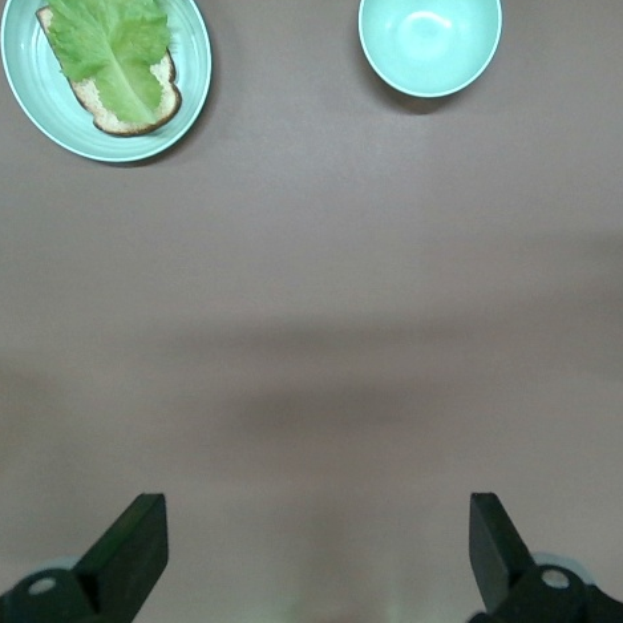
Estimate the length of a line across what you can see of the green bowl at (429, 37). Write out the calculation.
Actual size ≈ 13.2 cm
Opposite edges: (361, 41), (498, 41)
Apparent size = 498 − 361 = 137 px
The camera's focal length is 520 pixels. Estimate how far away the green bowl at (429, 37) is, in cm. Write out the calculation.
Distance from the camera = focal length × actual size / apparent size = 520 × 13.2 / 137 = 50.1 cm
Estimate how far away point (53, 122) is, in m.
0.521
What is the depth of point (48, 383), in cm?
58.4
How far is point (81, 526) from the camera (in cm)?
61.9
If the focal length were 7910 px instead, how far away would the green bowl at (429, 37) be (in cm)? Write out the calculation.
Distance from the camera = focal length × actual size / apparent size = 7910 × 13.2 / 137 = 762.1 cm
